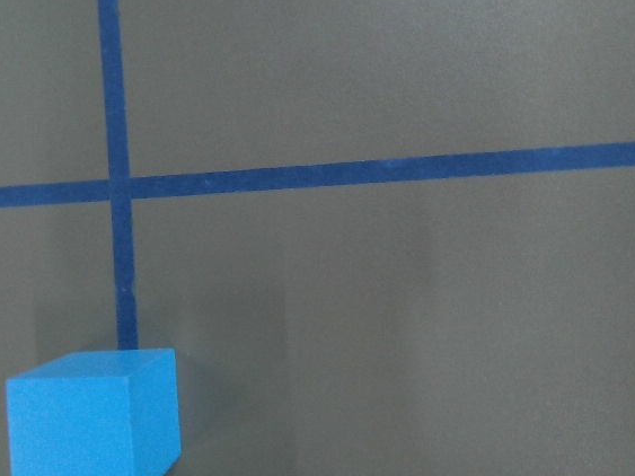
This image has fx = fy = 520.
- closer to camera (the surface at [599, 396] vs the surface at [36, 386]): surface at [36, 386]
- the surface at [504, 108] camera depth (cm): 22.6
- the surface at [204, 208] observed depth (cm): 23.9
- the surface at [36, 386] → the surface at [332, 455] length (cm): 12.7
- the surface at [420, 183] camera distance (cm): 22.9
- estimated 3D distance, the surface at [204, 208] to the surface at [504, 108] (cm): 14.0
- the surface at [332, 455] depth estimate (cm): 23.6
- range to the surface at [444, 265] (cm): 22.9
